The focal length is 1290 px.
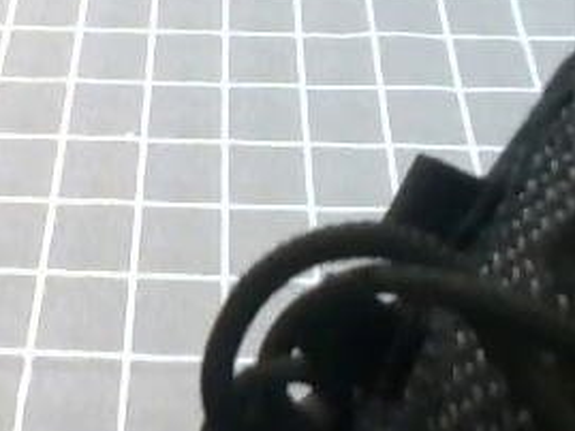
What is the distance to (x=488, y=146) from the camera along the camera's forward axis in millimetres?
625

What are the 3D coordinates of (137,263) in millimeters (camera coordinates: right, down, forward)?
(-63, 20, 549)

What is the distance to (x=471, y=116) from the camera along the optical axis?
25.29 inches

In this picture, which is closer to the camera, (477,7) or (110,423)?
(110,423)

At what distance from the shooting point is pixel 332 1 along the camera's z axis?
2.353 feet

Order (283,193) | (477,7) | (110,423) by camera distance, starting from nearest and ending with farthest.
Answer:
(110,423) → (283,193) → (477,7)

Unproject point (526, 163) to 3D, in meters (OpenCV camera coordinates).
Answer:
(0.025, -0.005, 0.142)

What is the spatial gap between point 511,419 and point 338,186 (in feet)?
1.55

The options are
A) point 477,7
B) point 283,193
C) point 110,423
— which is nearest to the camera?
point 110,423

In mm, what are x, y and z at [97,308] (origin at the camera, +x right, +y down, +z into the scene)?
(-78, 38, 526)

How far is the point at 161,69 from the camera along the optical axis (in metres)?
0.66

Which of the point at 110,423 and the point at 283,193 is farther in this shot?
the point at 283,193

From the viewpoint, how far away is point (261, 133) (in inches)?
24.52

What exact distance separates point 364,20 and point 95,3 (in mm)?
144

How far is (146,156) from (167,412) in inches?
6.25

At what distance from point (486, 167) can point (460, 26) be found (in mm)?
118

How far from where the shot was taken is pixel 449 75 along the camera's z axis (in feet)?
2.19

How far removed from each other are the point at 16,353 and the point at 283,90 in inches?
8.45

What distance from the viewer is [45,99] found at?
0.64 m

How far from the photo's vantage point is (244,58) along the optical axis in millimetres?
670

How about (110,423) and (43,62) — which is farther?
(43,62)

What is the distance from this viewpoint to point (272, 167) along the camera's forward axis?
1.981 ft

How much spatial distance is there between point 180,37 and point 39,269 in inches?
7.46
